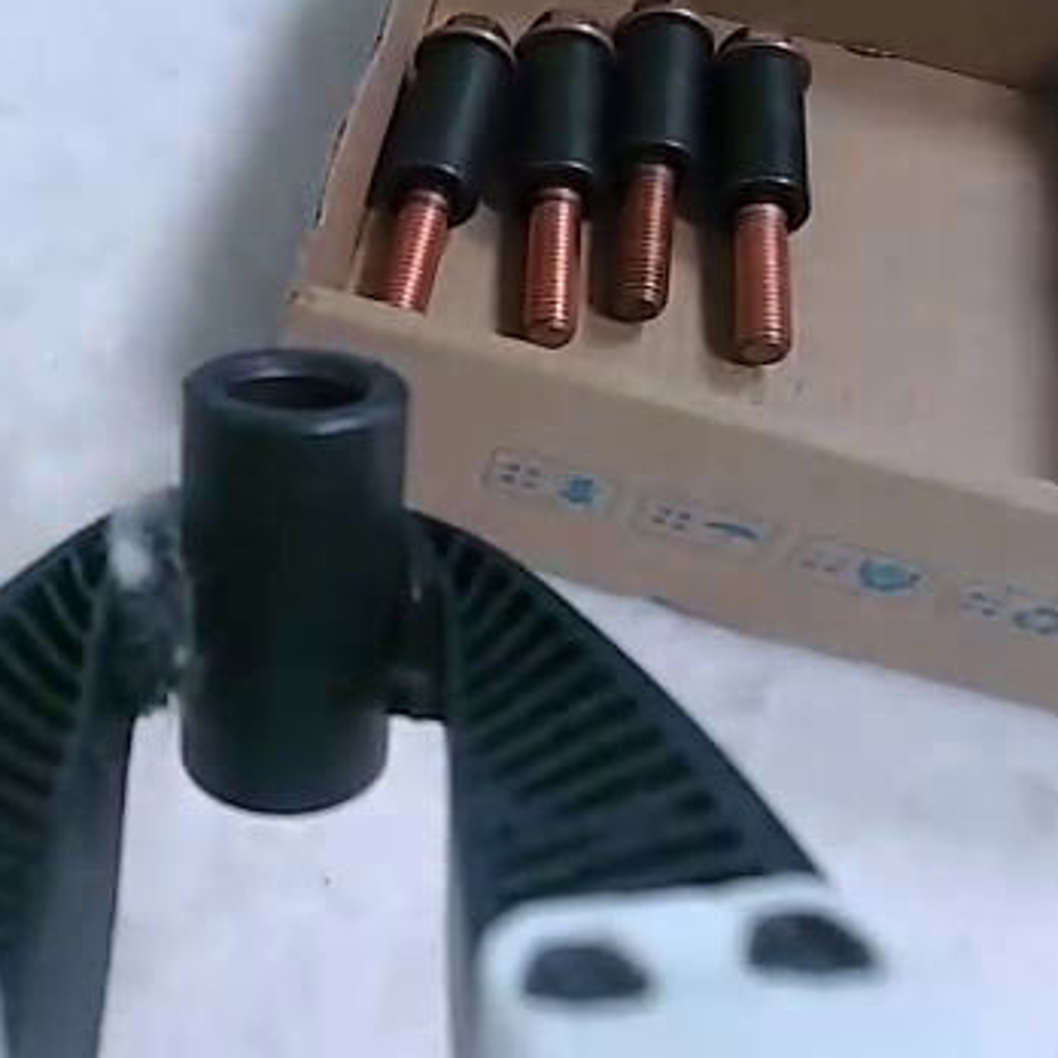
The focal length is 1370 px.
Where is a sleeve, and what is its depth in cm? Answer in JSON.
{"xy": [293, 570], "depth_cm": 11.7}
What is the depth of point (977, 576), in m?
0.18
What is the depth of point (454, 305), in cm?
23.4
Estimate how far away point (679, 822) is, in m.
0.09
